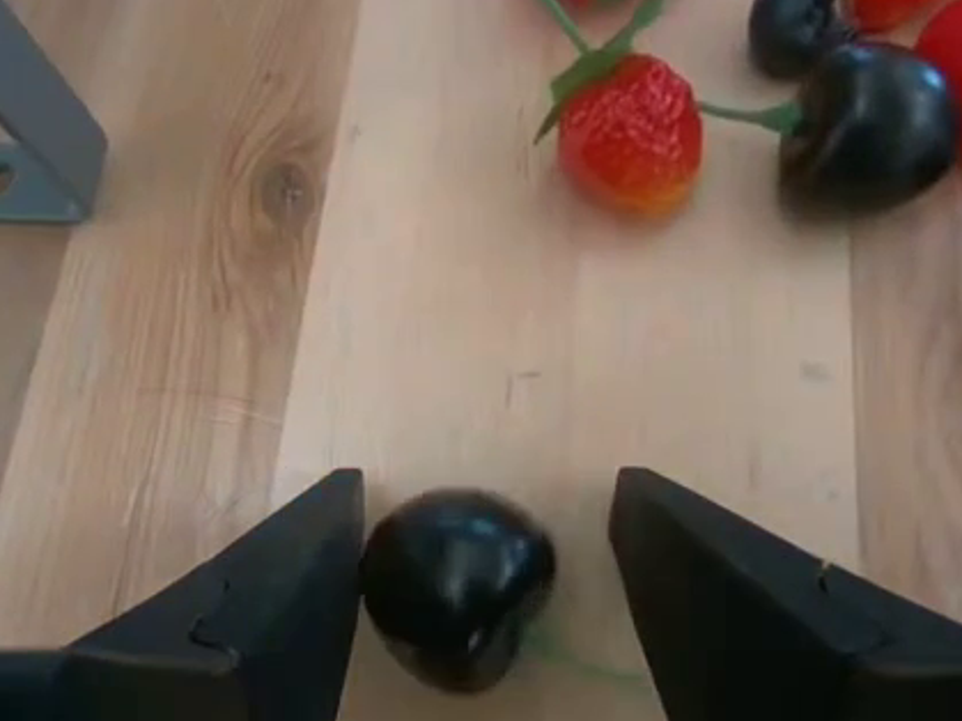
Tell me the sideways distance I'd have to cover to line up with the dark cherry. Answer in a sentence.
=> The horizontal offset in the image from the tool tip to the dark cherry is 0.8 centimeters to the left.
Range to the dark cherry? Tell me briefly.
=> The dark cherry is at a depth of 9.0 centimeters.
